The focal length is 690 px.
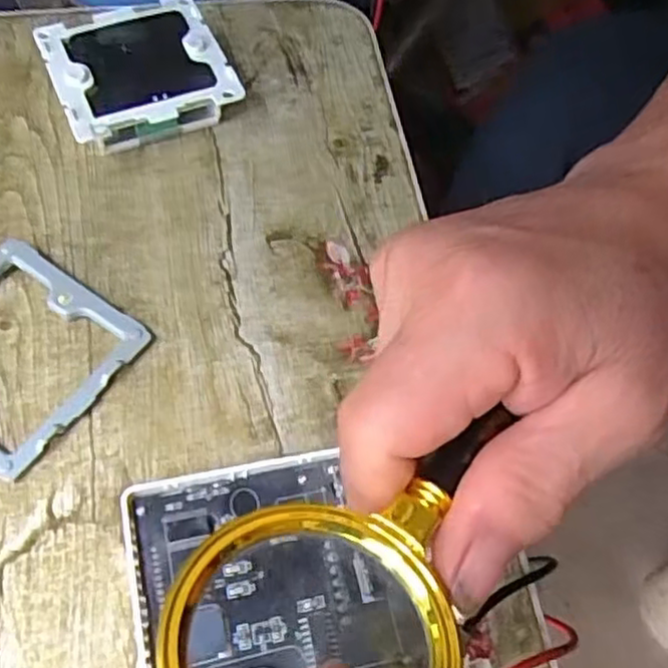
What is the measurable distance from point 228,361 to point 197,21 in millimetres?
187

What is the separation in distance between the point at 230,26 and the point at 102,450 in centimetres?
26.8

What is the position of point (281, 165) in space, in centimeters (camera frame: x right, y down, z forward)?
(-2.8, -8.3, 35.5)

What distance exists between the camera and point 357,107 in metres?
0.38

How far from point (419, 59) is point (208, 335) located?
0.67m

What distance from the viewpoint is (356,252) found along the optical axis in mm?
328

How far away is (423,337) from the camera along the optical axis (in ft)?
0.56

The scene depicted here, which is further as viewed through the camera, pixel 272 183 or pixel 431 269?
pixel 272 183

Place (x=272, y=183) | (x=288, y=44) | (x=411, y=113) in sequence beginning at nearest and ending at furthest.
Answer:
(x=272, y=183), (x=288, y=44), (x=411, y=113)

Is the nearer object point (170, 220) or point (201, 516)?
point (201, 516)

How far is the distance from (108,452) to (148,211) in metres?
0.12

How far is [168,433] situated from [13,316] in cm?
9.0

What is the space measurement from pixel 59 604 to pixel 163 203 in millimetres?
189

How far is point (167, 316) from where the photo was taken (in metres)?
0.30

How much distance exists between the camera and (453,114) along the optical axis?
0.91 meters

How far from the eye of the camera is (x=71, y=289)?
296 millimetres

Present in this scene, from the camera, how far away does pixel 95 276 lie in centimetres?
30.9

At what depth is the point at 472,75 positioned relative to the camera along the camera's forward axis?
89.0 centimetres

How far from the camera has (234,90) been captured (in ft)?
1.12

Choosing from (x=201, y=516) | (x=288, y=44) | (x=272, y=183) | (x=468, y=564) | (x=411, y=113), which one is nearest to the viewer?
(x=468, y=564)

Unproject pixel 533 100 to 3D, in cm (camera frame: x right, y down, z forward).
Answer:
(24.2, -28.4, 91.5)

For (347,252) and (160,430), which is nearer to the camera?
(160,430)

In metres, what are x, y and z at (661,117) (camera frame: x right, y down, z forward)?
(0.104, -0.068, 0.239)
